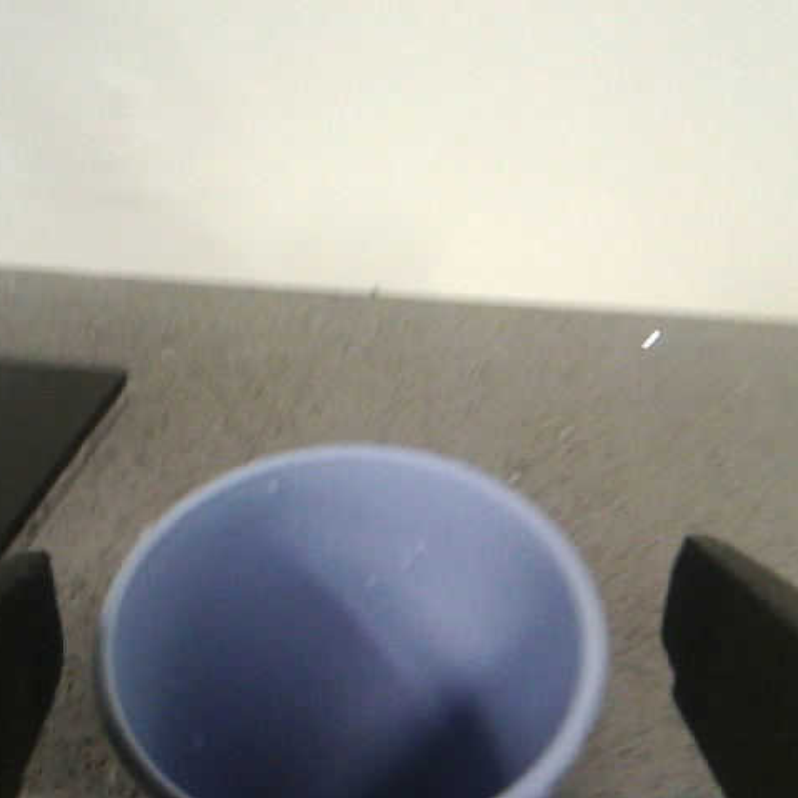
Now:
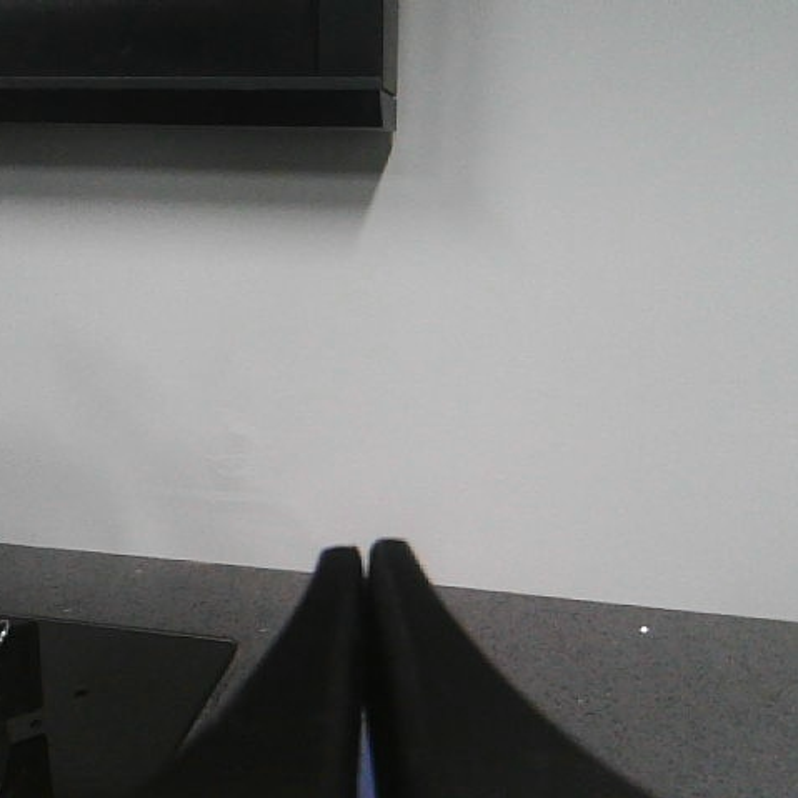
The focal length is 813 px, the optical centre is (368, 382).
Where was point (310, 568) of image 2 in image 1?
[233, 280]
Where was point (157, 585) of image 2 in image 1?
[34, 304]
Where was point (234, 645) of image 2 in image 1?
[121, 378]
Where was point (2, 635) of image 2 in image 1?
out of view
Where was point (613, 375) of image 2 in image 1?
out of view
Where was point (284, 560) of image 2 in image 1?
[195, 268]
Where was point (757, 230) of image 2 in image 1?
out of view
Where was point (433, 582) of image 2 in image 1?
[383, 293]
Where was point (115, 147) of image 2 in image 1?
out of view
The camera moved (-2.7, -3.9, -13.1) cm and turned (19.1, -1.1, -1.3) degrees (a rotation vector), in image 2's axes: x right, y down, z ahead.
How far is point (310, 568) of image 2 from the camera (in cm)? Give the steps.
In image 1: (233, 280)
Lens distortion: small
Corrected for the turn = (233, 280) rotated by (-19.1, 1.1, 1.3) degrees = (247, 551)
Disparity in x = 247 - 310 = -63 px
Pixels from centre = 247 - 368 = -121 px
Depth = (focal length * move right - pixels from centre * move ahead) / disparity = (813 * (-2.7) - (-121) * (-13.1)) / (-63) = (-2195.1 - 1585.1) / (-63) = -3780.2 / (-63) = 60.0 cm
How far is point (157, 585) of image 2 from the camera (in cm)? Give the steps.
In image 1: (34, 304)
Lens distortion: small
Corrected for the turn = (34, 304) rotated by (-19.1, 1.1, 1.3) degrees = (44, 571)
Disparity in x = 44 - 157 = -113 px
Pixels from centre = 44 - 368 = -324 px
Depth = (focal length * move right - pixels from centre * move ahead) / disparity = (813 * (-2.7) - (-324) * (-13.1)) / (-113) = (-2195.1 - 4244.4) / (-113) = -6439.5 / (-113) = 57.0 cm
